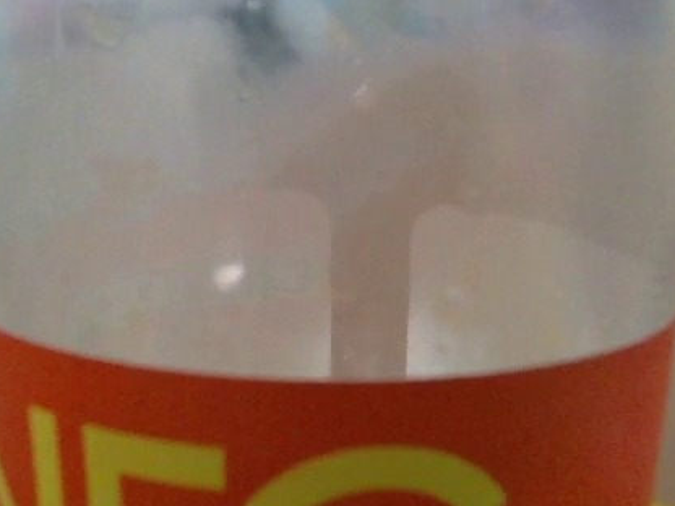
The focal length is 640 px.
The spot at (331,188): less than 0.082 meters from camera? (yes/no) Yes
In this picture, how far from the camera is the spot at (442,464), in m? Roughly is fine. Around 0.04 meters
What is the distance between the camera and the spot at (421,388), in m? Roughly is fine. Around 0.04 meters
